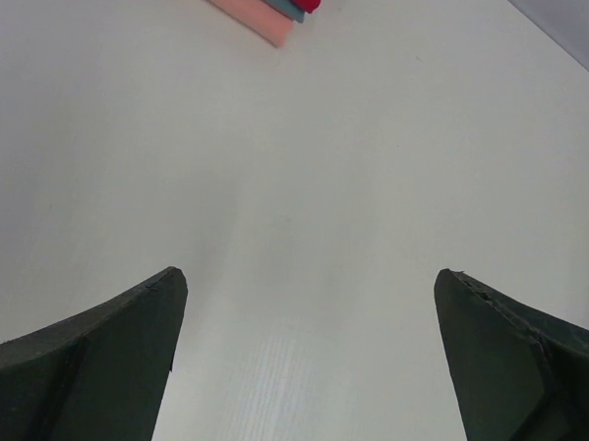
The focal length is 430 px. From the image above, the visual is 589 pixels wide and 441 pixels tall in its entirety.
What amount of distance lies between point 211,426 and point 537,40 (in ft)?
2.105

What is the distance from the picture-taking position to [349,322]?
0.381m

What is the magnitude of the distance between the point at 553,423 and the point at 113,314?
3.71 inches

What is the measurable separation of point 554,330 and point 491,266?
1.403ft

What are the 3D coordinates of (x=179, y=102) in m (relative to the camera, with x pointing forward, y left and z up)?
(0.343, 0.090, 0.093)

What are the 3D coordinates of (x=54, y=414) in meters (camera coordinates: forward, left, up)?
(0.076, 0.041, -0.034)

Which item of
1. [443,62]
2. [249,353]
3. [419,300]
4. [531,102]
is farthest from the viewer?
[531,102]

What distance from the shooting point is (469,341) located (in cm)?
11.4

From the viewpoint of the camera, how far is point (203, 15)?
1.190 feet

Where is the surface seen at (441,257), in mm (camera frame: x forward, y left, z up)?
(442, -158, -40)

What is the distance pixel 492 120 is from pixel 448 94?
0.076m

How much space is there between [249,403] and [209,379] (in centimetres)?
3.8

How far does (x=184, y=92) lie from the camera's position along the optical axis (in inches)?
13.63

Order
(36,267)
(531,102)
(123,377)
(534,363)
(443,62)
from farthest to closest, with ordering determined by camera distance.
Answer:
1. (531,102)
2. (443,62)
3. (36,267)
4. (123,377)
5. (534,363)

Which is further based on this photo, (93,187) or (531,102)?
(531,102)

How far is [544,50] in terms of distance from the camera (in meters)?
0.590

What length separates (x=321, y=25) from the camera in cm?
41.6

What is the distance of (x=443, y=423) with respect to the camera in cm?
41.3

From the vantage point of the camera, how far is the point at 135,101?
0.328m

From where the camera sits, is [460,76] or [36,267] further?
[460,76]

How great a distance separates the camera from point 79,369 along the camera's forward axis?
83 mm

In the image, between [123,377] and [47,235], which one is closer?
[123,377]

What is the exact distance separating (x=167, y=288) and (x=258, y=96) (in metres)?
0.275
